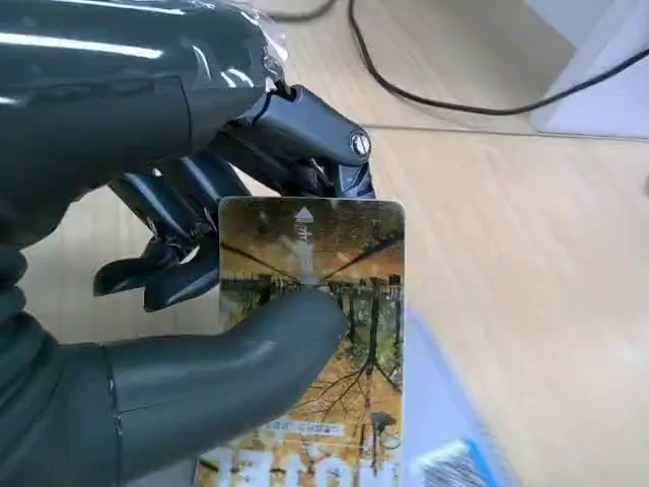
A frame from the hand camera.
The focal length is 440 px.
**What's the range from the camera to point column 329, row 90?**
29.0 centimetres

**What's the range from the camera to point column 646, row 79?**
30.8 centimetres

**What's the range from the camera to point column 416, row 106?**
30.4 centimetres

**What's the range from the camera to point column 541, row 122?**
32.2 centimetres

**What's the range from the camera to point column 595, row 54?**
28.7 centimetres

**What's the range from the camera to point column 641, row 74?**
30.2 centimetres

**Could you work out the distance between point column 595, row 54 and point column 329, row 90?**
18.2 centimetres

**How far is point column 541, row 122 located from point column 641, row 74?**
7.2 centimetres

